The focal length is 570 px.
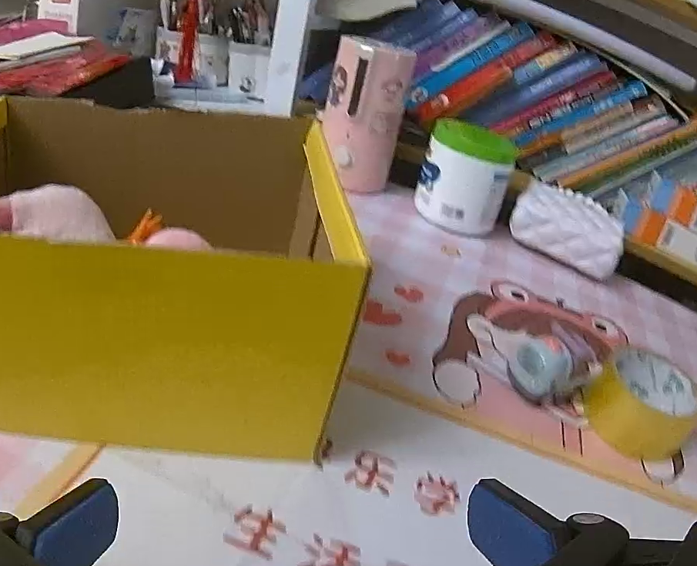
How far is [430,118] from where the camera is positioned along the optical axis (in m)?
0.73

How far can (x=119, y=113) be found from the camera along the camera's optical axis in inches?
15.27

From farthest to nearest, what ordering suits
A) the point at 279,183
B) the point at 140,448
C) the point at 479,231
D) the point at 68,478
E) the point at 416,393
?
the point at 479,231
the point at 279,183
the point at 416,393
the point at 140,448
the point at 68,478

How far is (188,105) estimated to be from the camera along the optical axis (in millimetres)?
841

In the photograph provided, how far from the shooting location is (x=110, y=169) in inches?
15.97

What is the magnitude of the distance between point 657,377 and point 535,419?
5.02 inches

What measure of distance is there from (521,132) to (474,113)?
0.212ft

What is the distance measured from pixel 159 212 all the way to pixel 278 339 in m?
0.23

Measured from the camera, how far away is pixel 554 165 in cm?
71.9

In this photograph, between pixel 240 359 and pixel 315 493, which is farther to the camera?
pixel 315 493

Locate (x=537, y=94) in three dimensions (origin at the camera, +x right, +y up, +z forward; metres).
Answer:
(0.245, 0.246, 0.688)

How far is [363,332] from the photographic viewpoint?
0.41 metres

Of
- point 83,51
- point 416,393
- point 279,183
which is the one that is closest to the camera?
point 416,393

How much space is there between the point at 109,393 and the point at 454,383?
23.1 cm

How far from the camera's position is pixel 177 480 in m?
0.27

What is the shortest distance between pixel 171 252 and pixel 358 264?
0.07 metres

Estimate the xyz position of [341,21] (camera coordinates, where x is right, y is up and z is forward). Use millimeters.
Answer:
(-2, 352, 720)

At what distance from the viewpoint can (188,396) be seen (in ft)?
0.85

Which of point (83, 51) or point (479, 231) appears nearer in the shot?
point (479, 231)

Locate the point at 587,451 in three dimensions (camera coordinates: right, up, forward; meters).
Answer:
(0.165, -0.110, 0.356)

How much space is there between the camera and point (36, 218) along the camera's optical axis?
309 millimetres

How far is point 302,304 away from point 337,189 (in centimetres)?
8.8

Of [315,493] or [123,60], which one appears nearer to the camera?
[315,493]
